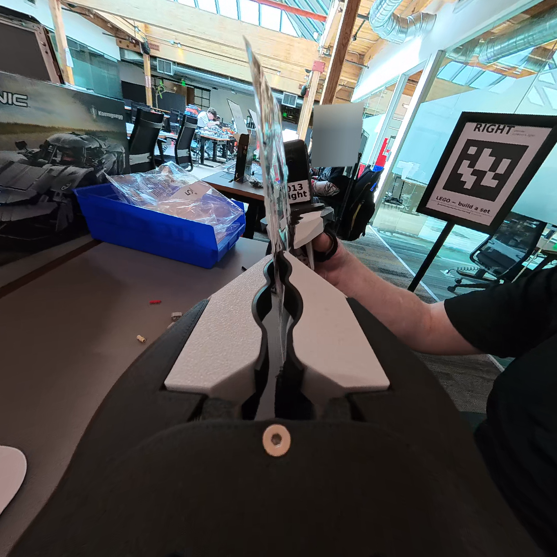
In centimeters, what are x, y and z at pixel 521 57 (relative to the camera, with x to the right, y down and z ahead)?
(222.5, -202.6, 213.7)

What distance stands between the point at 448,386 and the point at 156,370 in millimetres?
1807

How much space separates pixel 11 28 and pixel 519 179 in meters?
1.286

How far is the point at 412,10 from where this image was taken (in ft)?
13.249

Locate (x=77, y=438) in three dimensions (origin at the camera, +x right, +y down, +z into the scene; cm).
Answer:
(-18.1, 14.4, 21.1)

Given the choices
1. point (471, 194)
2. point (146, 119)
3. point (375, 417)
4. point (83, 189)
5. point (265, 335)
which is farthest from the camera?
point (146, 119)

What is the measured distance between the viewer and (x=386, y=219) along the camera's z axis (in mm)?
4089

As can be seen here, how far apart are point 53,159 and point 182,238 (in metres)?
0.241

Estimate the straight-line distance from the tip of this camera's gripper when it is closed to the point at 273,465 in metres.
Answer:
0.118

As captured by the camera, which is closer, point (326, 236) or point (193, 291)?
point (326, 236)

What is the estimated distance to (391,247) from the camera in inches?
138.52

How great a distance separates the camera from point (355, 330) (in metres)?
0.080

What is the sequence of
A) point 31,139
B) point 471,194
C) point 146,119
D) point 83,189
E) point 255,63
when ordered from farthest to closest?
point 146,119 → point 471,194 → point 83,189 → point 31,139 → point 255,63

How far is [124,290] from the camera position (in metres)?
0.386

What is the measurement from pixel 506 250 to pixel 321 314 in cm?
306.4

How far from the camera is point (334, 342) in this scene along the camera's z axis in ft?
0.249

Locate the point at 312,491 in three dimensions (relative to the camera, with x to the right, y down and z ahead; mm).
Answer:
(6, 39, 42)

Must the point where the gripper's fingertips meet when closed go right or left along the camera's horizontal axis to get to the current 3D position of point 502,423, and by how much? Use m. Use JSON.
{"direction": "right", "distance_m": 0.316}

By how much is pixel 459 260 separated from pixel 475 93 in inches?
83.64

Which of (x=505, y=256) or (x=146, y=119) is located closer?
(x=146, y=119)

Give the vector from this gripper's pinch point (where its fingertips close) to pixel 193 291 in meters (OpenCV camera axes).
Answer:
(-0.155, 0.039, 0.274)

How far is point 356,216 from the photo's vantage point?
2124 mm

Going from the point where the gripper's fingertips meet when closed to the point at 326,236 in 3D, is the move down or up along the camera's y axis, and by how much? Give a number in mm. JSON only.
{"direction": "up", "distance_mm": 35}

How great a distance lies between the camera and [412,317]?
0.392 meters

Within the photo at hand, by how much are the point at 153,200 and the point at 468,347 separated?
2.162 feet

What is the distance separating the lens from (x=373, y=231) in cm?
412.8

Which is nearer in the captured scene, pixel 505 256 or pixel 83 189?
pixel 83 189
